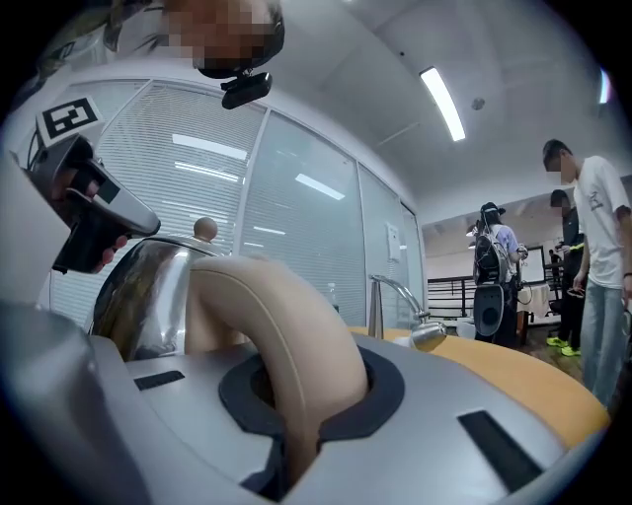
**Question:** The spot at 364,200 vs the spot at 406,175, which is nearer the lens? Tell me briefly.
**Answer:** Closer: the spot at 364,200

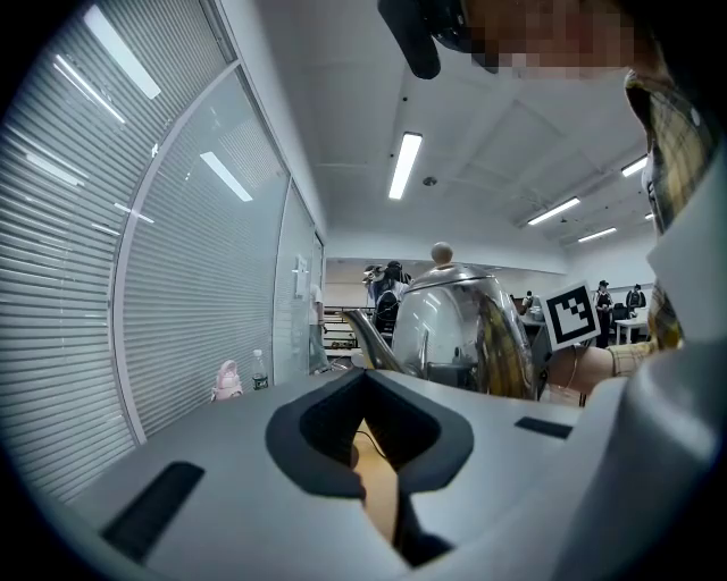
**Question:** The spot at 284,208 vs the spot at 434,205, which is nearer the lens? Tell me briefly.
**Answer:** Closer: the spot at 284,208

